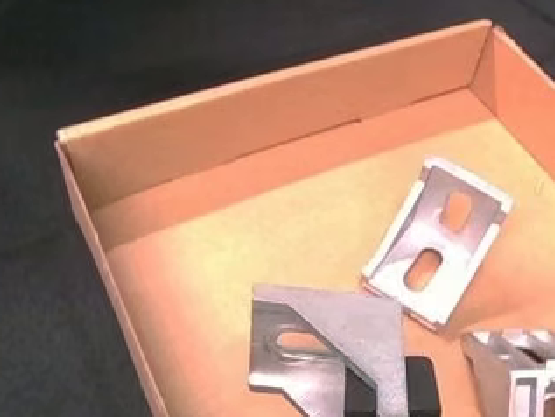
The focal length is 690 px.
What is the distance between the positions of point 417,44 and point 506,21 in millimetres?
114

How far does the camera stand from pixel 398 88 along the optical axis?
317mm

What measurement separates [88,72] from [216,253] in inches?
4.65

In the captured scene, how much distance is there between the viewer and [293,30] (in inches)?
14.20

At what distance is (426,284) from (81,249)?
131mm

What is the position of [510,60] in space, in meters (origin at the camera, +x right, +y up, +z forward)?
(0.110, 0.069, 0.311)

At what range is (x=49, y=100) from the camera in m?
0.313

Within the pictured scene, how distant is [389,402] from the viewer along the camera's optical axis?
14.8 centimetres

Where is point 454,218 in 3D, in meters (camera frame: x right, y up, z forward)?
(0.076, -0.004, 0.291)

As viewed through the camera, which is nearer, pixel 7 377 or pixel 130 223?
pixel 7 377

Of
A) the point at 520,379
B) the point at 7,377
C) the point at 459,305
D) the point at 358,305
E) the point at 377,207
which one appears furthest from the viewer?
the point at 377,207

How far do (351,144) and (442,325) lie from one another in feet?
0.318

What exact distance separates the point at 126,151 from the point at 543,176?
18.5 cm

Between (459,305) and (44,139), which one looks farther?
(44,139)

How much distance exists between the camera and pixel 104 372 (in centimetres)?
23.9

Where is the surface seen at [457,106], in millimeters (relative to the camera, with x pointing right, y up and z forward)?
(90, 51, 333)

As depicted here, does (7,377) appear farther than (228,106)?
No

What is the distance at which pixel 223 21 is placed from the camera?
0.359 m

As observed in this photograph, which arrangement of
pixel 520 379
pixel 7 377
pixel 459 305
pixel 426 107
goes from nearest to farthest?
1. pixel 520 379
2. pixel 7 377
3. pixel 459 305
4. pixel 426 107

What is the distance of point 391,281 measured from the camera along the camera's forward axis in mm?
262

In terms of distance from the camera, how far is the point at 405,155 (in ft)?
1.018

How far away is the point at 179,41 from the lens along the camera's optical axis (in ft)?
1.136

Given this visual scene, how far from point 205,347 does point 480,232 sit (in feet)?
0.354
